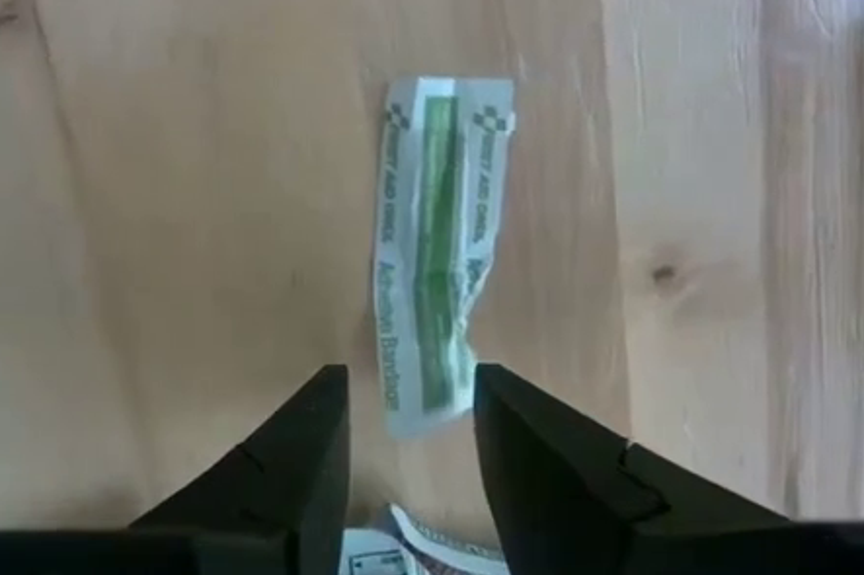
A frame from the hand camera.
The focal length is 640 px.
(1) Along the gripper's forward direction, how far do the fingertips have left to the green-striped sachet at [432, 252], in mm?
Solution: 9
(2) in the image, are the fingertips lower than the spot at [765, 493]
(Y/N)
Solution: N
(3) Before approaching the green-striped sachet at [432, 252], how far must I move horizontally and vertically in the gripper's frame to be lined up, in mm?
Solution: 1 to the right and 23 up
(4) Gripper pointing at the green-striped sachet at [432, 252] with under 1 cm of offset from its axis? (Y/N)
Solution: N
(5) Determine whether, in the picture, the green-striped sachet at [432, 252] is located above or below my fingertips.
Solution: above
